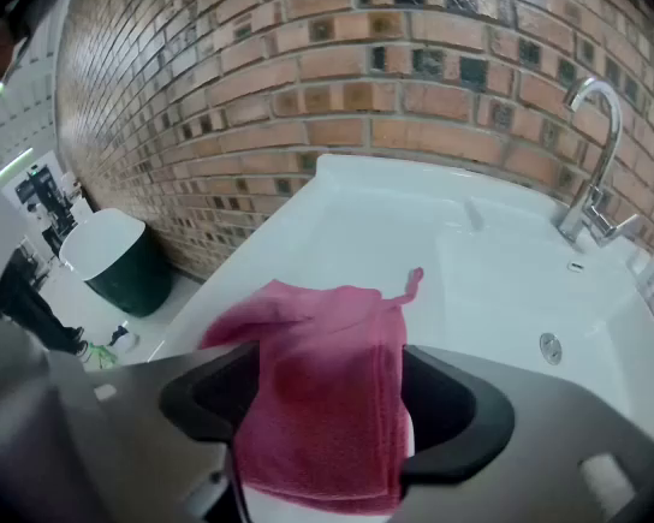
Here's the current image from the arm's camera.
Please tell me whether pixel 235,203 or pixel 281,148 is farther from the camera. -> pixel 235,203
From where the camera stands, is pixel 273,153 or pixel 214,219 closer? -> pixel 273,153
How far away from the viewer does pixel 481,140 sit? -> about 8.3 inches
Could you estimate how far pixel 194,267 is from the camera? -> about 44.1 inches
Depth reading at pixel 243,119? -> about 12.9 inches
